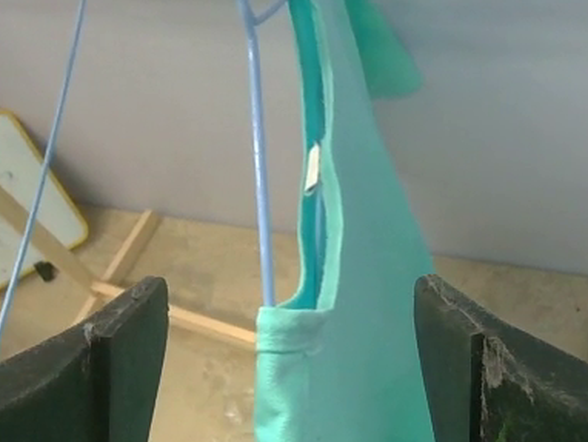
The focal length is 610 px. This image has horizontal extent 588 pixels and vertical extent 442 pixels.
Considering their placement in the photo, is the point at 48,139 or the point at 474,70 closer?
the point at 474,70

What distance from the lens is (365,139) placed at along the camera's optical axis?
12.56 inches

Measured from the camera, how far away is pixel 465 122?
0.550 meters

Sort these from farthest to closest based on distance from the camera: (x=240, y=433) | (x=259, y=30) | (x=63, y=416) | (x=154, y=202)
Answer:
(x=154, y=202) > (x=240, y=433) > (x=259, y=30) > (x=63, y=416)

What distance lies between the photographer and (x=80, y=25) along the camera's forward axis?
0.619 meters

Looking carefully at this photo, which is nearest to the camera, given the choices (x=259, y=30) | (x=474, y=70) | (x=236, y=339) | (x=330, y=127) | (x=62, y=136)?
(x=330, y=127)

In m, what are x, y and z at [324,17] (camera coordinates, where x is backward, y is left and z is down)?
(-0.323, -0.016, -0.109)

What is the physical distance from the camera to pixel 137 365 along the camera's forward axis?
0.118 metres

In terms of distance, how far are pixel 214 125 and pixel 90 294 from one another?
313 millimetres

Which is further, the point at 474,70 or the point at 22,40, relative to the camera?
the point at 22,40

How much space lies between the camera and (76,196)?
0.939m

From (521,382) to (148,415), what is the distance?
0.261 ft

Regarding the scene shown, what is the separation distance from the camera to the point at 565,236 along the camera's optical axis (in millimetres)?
628

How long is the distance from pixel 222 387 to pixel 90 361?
2.085ft

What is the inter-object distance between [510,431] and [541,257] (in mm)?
639

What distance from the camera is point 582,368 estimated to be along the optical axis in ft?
0.282

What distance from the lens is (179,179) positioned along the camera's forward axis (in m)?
0.799

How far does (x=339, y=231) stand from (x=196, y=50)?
390 mm

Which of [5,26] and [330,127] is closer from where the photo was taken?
[330,127]

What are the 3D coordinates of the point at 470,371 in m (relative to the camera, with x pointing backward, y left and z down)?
(-0.100, -0.029, 0.025)

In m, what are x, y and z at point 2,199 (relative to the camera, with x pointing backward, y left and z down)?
(-0.644, 0.312, -0.023)

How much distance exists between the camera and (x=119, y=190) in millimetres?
878

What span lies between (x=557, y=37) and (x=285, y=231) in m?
0.442
